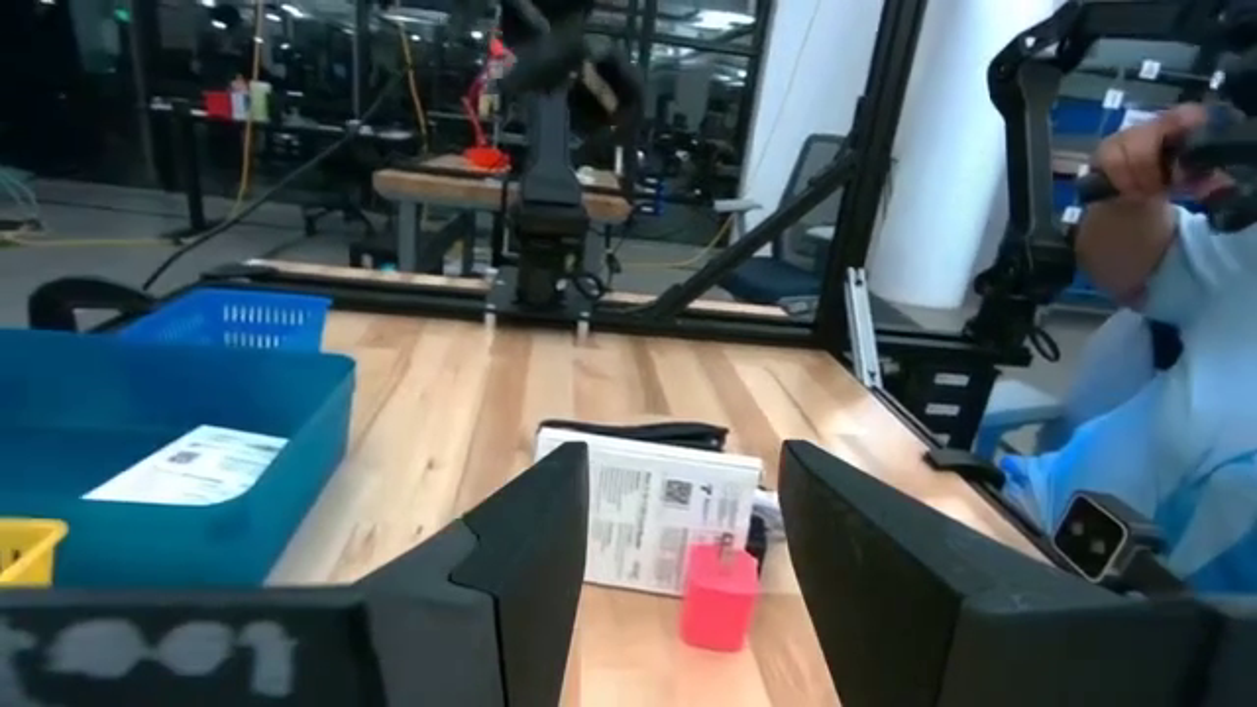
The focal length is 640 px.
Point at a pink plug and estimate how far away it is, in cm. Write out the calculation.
Position in the image: (721, 580)
Edges: (710, 649), (728, 539)
Apparent size = √((728 - 710)² + (649 - 539)²) = 111 px
Physical size ≈ 5.5 cm
Distance from the camera = focal length × physical size / apparent size = 640 × 5.5 / 111 = 31.7 cm
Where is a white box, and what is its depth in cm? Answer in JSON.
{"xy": [670, 491], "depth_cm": 33.4}
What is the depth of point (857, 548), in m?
0.078
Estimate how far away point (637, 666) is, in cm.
30.5
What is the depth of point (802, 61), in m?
4.339
